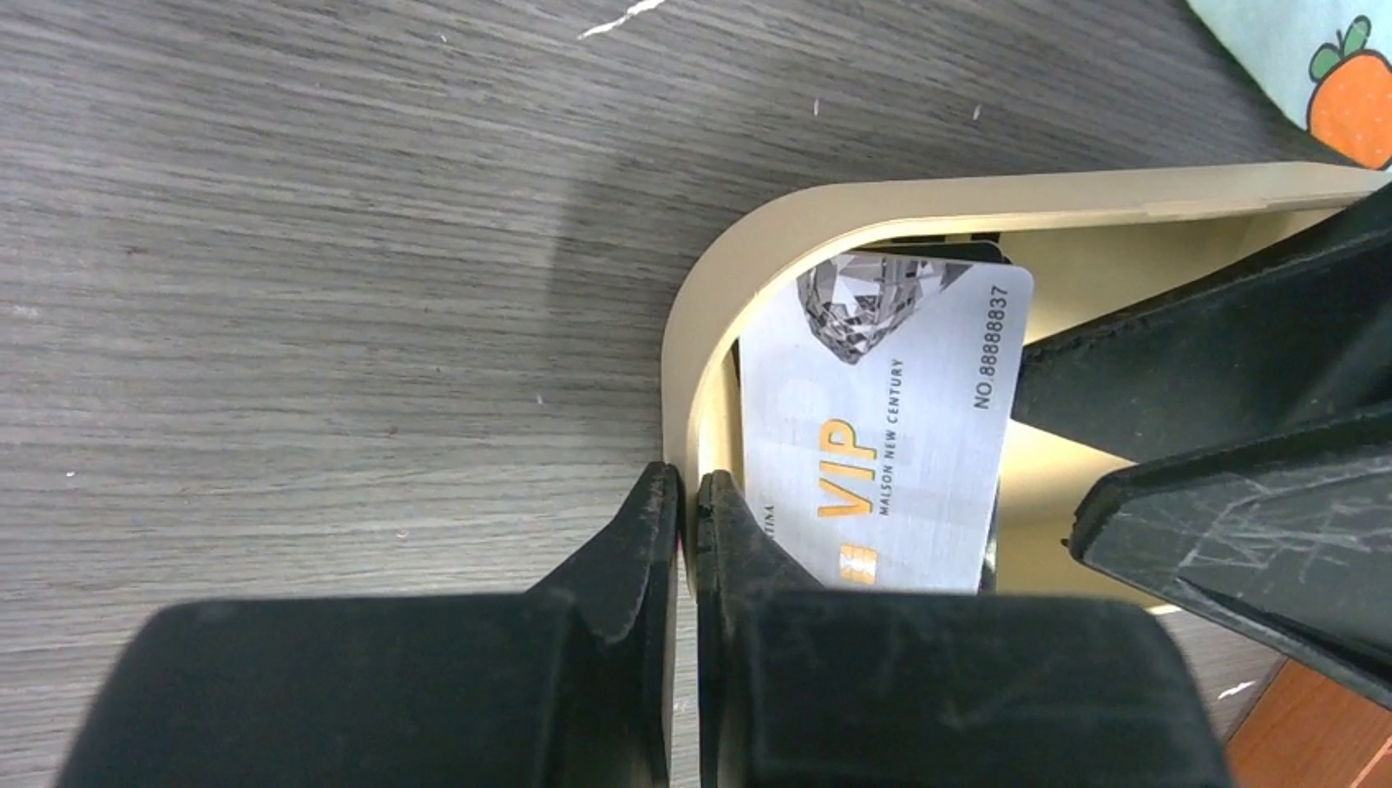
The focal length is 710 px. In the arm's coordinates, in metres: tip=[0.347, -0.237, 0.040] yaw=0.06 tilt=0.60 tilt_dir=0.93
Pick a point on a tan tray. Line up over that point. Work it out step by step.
Tan tray: pixel (1176, 214)
Spot straight below the gripper: (647, 439)
Error right in the image ≈ 0.080 m
Error up in the image ≈ 0.056 m
Image right, in the arm's axes = (cos(yaw), sin(yaw)) = (cos(0.06), sin(0.06)) = (0.998, 0.060)
Image up, in the arm's axes = (-sin(yaw), cos(yaw)) = (-0.060, 0.998)
Move = error right × image right + error up × image up = 0.080 × (0.998, 0.060) + 0.056 × (-0.060, 0.998) = (0.076, 0.061) m
New position = tip + move = (0.347, -0.237) + (0.076, 0.061) = (0.423, -0.176) m
Length of the move = √(0.076² + 0.061²) = 0.097 m
Lined up already (within 0.02 m)? 0.097 ≥ 0.02, so no
